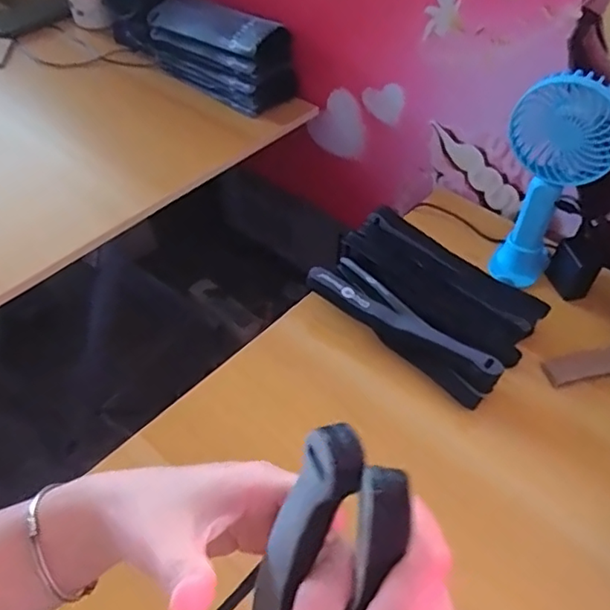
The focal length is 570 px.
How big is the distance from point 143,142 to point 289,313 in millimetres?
403

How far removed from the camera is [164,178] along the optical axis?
800 mm

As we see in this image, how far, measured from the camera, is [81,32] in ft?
3.387

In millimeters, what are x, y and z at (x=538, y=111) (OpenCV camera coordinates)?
(226, -188, 534)

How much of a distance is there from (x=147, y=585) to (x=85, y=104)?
2.348ft

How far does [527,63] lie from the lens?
0.604 m

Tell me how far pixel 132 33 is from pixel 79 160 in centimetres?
28.0

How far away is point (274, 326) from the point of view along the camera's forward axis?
575mm

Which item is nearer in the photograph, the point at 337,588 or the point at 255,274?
the point at 337,588

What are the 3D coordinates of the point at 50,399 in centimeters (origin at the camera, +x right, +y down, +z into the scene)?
(-50.9, 18.7, 116.9)

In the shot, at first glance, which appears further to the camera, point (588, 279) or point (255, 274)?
point (255, 274)

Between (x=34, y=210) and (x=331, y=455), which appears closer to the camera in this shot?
(x=331, y=455)

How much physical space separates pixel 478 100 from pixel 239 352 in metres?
0.412

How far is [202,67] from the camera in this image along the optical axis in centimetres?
83.4

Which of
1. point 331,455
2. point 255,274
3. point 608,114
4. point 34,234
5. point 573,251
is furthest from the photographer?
point 255,274

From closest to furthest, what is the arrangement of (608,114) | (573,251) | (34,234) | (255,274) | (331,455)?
(331,455), (608,114), (573,251), (34,234), (255,274)

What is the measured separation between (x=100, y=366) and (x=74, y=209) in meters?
0.489

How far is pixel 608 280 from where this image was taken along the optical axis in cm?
60.3

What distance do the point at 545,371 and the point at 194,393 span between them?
0.330 meters

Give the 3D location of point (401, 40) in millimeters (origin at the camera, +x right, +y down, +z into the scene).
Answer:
(120, -330, 691)

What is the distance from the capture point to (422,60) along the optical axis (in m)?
0.682

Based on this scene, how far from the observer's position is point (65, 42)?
103.5 centimetres

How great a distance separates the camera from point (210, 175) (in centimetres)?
70.7
